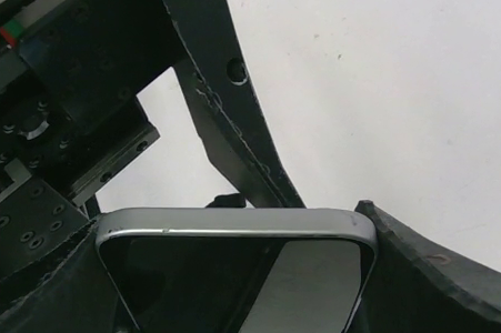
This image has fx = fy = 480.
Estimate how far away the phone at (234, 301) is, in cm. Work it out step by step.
Actual span: about 6.5 cm
Edges: (122, 301), (358, 301)
Span in the image = 358 - 122 = 236 px
Distance from the camera = focal length * actual span / span in the image = 480 * 6.5 / 236 = 13.2 cm
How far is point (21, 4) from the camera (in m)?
0.13
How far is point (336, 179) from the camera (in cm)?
42.1
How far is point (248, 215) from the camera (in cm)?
11.4
